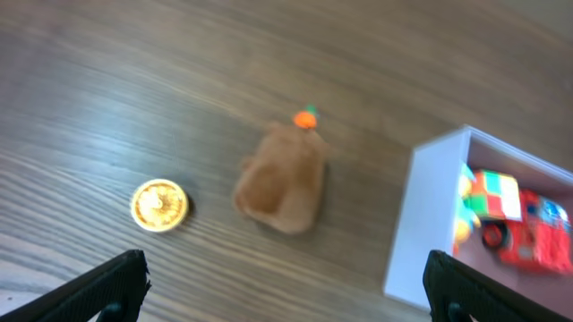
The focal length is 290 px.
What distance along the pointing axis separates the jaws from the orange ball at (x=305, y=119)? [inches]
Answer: approximately 9.0 inches
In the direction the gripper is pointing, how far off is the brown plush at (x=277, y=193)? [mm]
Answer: approximately 143 millimeters
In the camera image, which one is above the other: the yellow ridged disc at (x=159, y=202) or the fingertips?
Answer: the yellow ridged disc at (x=159, y=202)
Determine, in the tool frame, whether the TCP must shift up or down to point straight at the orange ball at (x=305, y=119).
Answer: down
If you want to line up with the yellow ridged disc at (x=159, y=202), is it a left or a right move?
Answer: left
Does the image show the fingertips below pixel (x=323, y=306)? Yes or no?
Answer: no
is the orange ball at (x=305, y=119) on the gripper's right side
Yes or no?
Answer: yes
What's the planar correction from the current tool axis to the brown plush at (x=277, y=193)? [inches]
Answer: 0.3 inches to the left / 2.5 inches down
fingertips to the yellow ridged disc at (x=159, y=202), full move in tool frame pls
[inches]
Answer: 4.8 inches to the left / 3.4 inches down / 6.4 inches forward
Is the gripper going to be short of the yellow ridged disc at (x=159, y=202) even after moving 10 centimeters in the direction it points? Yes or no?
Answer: yes
